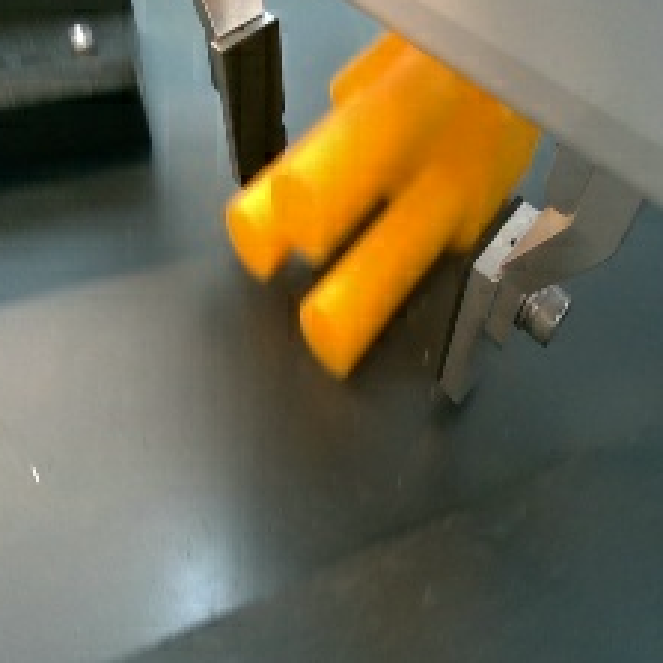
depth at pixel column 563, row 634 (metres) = 0.075
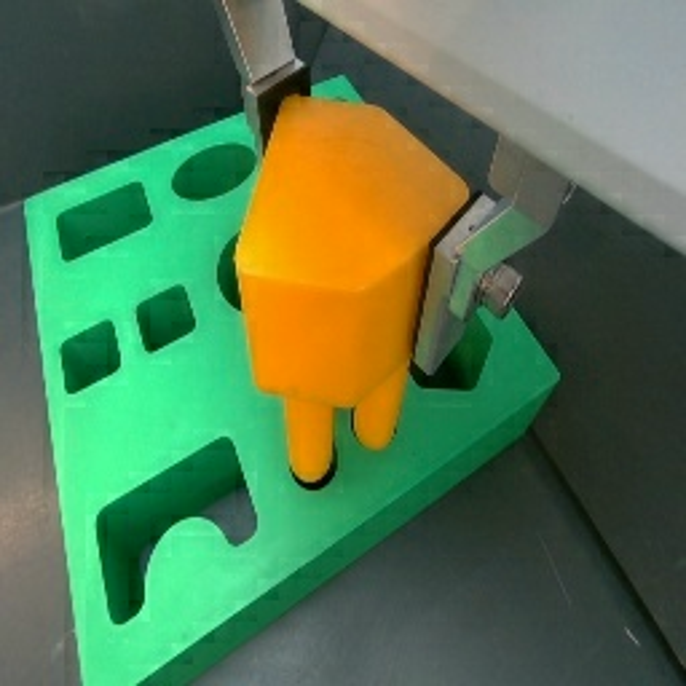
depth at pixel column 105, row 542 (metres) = 0.180
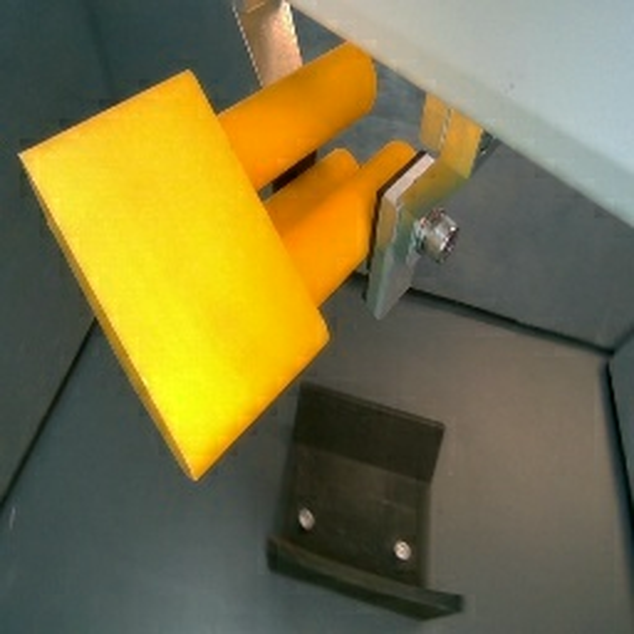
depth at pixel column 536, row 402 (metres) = 0.366
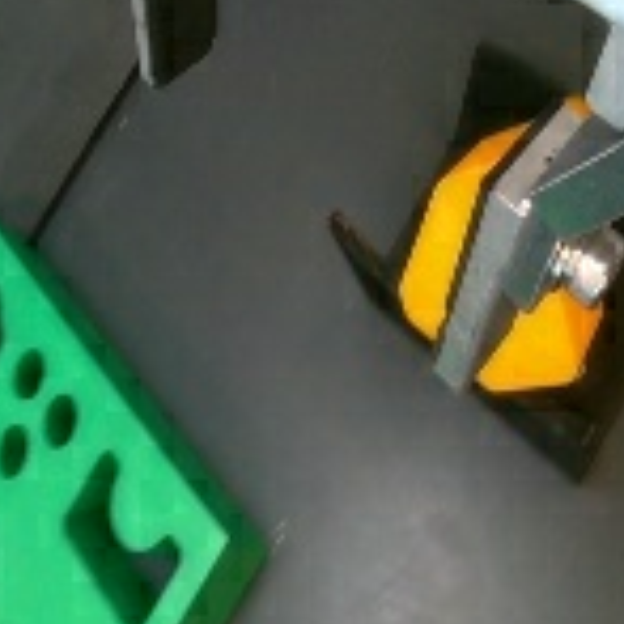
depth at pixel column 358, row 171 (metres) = 0.373
